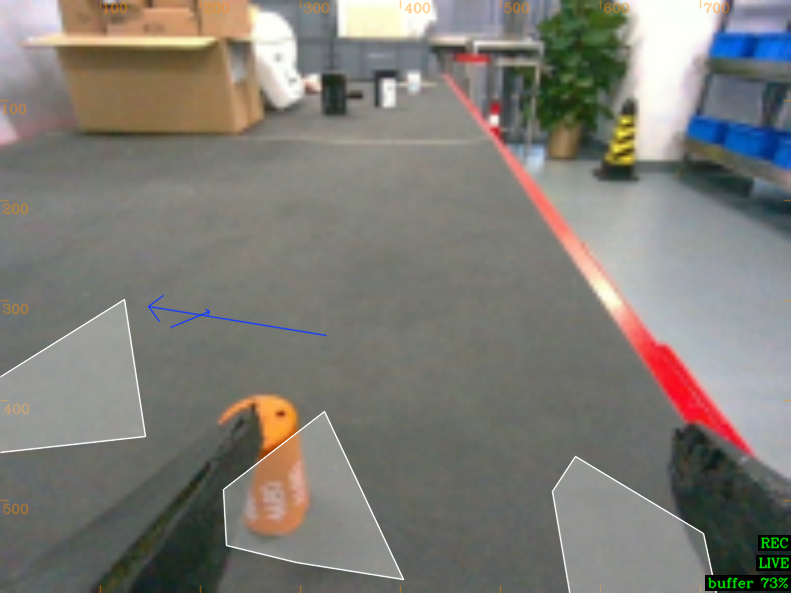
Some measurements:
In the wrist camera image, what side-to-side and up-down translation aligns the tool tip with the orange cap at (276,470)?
8.4 centimeters left and 15.2 centimeters down.
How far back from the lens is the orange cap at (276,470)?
It's 28.4 centimeters away.
